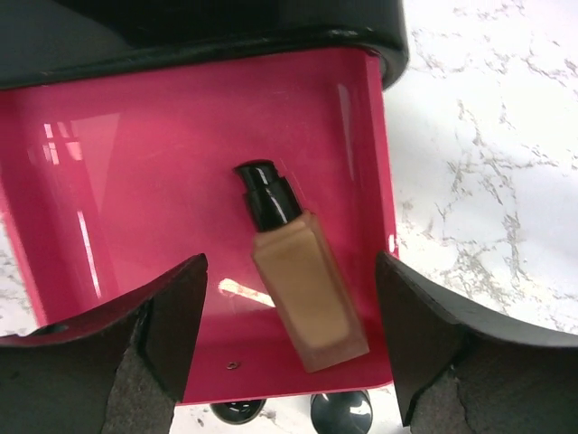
Question: How far are the tips of the gripper jaws from the beige bottle? Tell me briefly.
Answer: Right now, the beige bottle is 0.007 meters from the gripper tips.

